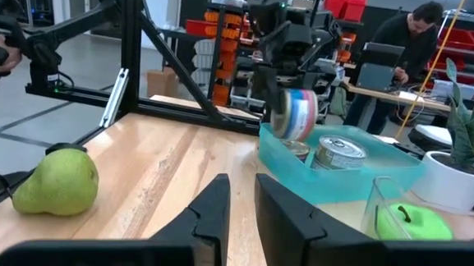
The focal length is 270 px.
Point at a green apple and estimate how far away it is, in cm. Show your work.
Pixel: (409, 218)
Endpoints: (376, 220), (444, 222)
Apparent size = sqrt((444 - 376)**2 + (222 - 220)**2) = 68 px
Physical size ~ 6.7 cm
Depth = focal length * physical size / apparent size = 270 * 6.7 / 68 = 26.6 cm
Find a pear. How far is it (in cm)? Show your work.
Pixel: (57, 192)
Endpoints: (53, 213), (58, 150)
Apparent size = sqrt((58 - 53)**2 + (213 - 150)**2) = 63 px
Physical size ~ 7.3 cm
Depth = focal length * physical size / apparent size = 270 * 7.3 / 63 = 31.3 cm
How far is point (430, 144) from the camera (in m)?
1.797
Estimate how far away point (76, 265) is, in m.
0.036
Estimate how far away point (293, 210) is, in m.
0.072
